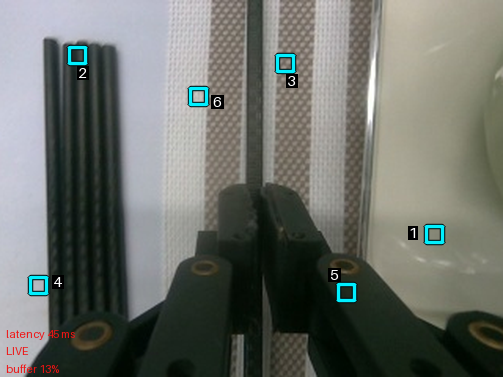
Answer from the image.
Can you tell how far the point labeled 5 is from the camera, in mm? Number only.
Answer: 64
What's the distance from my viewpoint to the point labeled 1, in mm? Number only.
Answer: 111
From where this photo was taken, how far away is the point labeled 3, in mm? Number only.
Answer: 113
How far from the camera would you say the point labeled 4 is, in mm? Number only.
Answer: 114
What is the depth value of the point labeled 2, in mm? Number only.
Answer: 110
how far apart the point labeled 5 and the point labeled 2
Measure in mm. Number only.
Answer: 109
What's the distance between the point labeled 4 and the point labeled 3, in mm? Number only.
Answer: 114
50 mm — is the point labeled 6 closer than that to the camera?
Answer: no
